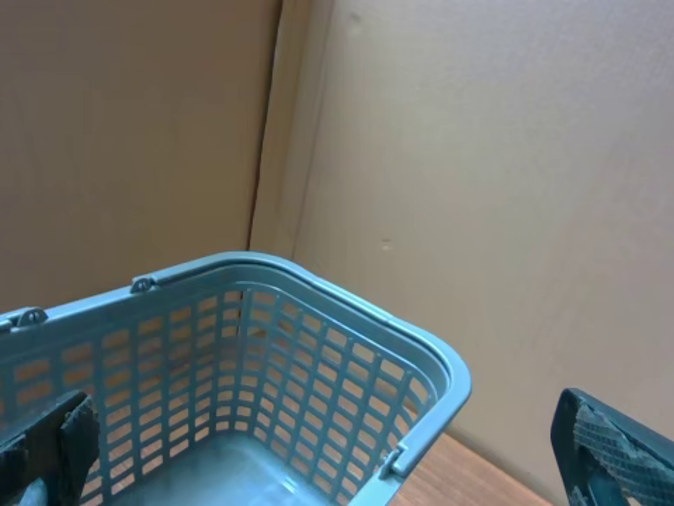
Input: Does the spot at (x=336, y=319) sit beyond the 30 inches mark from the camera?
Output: no
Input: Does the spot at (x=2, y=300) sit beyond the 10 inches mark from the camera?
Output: yes
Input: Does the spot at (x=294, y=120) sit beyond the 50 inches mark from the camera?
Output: no
